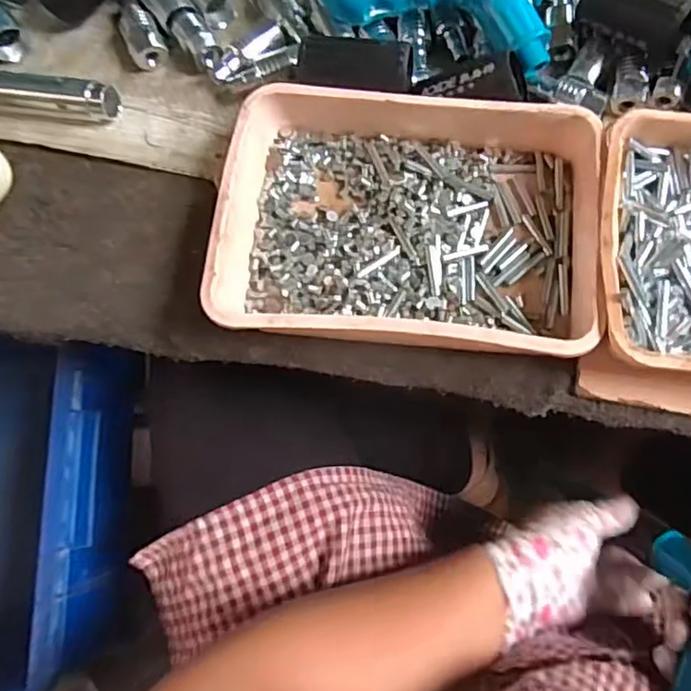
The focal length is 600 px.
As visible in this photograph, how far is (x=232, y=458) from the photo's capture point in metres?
0.52

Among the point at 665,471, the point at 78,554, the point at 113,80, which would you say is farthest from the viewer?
the point at 665,471

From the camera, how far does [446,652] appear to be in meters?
0.39

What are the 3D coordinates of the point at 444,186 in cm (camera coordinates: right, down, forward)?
(5.8, -9.4, 33.7)

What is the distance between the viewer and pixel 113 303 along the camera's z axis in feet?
1.19

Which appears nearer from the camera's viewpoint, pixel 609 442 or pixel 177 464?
pixel 177 464

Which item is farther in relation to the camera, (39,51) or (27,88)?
(39,51)

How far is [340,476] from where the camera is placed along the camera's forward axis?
0.48 meters

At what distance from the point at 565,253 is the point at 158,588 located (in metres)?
0.38

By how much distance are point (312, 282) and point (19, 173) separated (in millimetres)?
197

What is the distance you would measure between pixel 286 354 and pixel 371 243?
7.8 cm

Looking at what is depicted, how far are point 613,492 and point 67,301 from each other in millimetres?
634

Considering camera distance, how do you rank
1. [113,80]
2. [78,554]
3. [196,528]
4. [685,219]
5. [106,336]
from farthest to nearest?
[78,554] → [196,528] → [113,80] → [106,336] → [685,219]

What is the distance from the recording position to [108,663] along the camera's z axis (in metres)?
0.65

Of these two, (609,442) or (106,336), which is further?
(609,442)

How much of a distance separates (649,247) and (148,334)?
0.916 feet

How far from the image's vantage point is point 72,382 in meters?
0.52

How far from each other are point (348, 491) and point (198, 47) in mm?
327

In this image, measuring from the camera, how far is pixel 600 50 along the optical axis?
34.4cm

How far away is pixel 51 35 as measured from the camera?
41.9 centimetres

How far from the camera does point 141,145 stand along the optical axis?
0.38m

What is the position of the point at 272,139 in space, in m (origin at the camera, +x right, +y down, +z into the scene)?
(-0.042, -0.124, 0.355)

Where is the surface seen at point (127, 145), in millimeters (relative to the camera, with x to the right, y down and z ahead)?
(-134, -127, 386)
